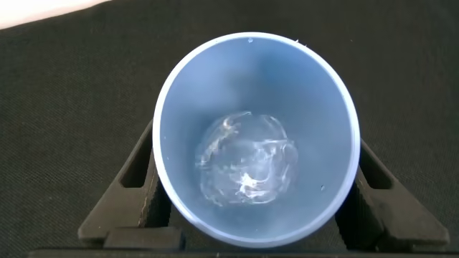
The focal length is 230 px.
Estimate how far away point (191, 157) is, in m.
0.111
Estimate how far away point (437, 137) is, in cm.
19.2
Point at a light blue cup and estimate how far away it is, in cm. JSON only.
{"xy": [252, 72], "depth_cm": 10.0}
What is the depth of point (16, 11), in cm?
21.9
